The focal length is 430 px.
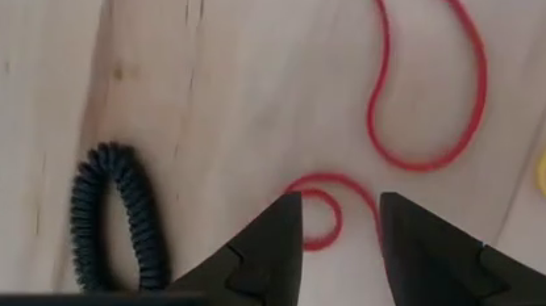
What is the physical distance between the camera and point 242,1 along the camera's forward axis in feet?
0.418

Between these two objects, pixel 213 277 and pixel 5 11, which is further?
pixel 5 11

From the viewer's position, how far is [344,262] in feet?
0.447

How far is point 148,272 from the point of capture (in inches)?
5.65

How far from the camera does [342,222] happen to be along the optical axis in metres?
0.134

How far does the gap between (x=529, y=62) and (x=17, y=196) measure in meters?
0.171

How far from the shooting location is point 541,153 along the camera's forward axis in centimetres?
11.9

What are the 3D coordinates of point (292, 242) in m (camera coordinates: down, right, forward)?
(0.018, 0.004, 0.084)

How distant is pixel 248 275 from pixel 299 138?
7.1 cm

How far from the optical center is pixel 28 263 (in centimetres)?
15.9

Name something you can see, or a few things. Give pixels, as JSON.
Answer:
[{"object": "black coiled band", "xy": [119, 216]}]

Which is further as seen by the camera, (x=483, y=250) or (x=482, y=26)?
(x=482, y=26)

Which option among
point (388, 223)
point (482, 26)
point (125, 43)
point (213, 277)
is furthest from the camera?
point (125, 43)

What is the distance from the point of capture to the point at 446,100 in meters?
0.121

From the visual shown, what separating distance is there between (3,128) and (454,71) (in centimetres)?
14.8

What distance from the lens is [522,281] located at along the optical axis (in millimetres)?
59

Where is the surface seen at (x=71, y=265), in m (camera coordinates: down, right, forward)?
(0.040, -0.070, 0.155)

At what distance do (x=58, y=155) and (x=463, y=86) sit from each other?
13.2cm
